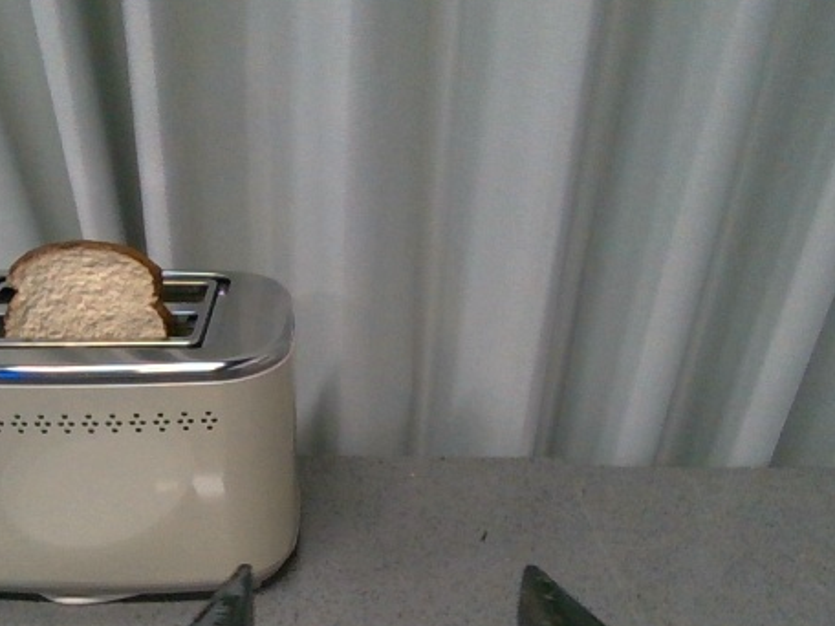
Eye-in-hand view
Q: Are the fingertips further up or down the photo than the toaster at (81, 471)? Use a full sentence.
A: The fingertips are further down in the photo.
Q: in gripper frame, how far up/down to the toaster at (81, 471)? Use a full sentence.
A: The gripper's vertical error to the toaster at (81, 471), expressed in its own frame, is 6.6 inches down.
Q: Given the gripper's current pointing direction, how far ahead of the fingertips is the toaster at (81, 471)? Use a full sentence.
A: The approach-axis offset between the TCP and the toaster at (81, 471) is 10.9 inches.
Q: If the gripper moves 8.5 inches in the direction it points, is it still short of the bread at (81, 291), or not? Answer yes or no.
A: Yes.
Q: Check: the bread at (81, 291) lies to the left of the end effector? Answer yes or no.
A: Yes.
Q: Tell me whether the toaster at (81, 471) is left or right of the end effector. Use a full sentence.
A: With the gripper as reference, the toaster at (81, 471) sits to the left.
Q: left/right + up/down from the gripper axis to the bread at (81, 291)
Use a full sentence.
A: To line the gripper up with the bread at (81, 291) in its own frame, it should move 5.8 inches left and 3.2 inches down.
